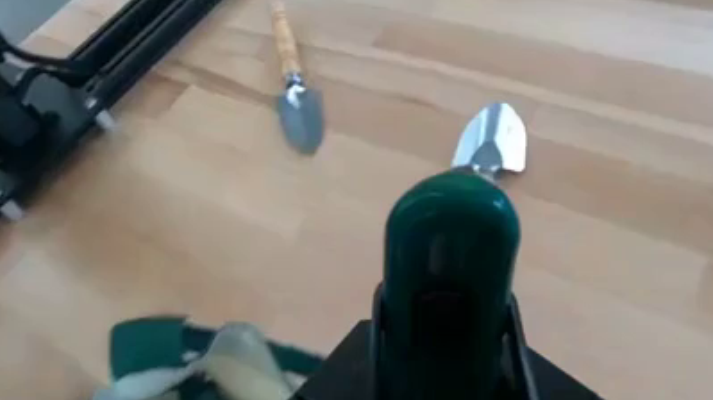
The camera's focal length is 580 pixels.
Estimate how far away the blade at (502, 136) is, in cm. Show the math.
Real span ≈ 4.2 cm
Endpoints: (464, 133), (526, 139)
Span in pixels = √((526 − 464)² + (139 − 133)²) = 62 px
Distance from the camera = focal length × real span ÷ span in pixels = 580 × 4.2 ÷ 62 = 39.3 cm
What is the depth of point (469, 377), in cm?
9.5
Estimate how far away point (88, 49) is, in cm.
53.7
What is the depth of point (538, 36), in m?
0.447
